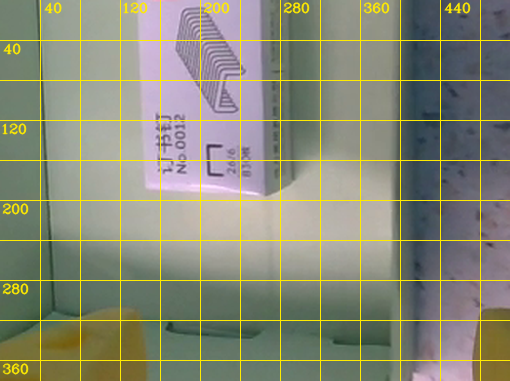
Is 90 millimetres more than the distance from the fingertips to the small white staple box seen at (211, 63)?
Yes
